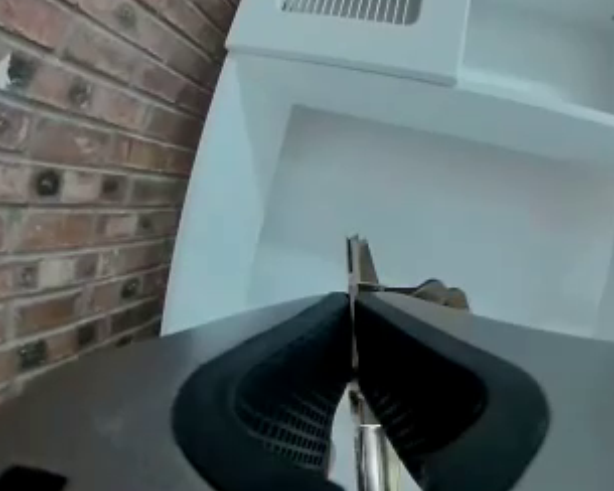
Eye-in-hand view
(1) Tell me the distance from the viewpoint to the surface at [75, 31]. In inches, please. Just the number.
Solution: 9.6
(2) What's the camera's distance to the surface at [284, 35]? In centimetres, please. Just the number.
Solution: 29.9
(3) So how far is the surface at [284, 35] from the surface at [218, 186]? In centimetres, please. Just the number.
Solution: 22.2
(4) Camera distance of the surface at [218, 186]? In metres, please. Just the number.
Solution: 0.417
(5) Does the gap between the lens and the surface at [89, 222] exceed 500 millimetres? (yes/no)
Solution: no
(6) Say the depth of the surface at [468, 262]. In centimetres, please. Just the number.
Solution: 60.3
